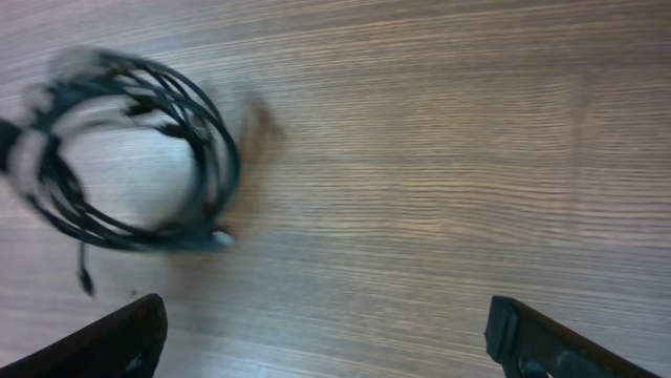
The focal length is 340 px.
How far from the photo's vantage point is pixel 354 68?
242 mm

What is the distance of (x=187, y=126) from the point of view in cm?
27.4

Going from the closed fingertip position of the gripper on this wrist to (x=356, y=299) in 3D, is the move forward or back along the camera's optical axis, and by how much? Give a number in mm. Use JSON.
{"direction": "forward", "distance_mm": 138}

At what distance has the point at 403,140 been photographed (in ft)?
0.753

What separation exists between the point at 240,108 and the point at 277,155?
0.165 ft

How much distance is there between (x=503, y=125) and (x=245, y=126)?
182 mm

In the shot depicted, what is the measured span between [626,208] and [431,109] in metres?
0.125

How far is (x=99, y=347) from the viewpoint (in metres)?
0.067

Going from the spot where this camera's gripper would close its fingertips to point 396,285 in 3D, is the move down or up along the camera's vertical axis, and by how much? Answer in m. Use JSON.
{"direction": "down", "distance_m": 0.029}

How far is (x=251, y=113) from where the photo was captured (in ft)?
0.865

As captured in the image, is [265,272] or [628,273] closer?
[628,273]

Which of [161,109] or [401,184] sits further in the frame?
[161,109]

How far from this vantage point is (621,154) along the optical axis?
0.194 m

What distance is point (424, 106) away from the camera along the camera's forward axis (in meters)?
0.227

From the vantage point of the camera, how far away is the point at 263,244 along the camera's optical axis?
0.255 metres

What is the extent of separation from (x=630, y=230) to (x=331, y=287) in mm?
181

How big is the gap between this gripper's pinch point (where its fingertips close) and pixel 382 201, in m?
0.143

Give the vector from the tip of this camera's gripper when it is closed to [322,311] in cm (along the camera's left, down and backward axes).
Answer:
(0.7, 5.2, -14.4)

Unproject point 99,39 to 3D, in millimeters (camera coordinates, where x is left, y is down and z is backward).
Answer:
(217, -139, -314)

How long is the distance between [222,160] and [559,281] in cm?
24.4

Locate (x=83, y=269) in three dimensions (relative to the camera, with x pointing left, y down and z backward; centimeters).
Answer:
(22.5, 7.3, -30.4)

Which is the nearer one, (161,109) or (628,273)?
(628,273)

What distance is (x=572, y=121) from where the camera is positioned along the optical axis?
0.661 feet

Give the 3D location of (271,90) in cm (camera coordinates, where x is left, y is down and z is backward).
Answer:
(4.7, -7.4, -26.0)

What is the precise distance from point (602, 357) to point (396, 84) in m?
0.199
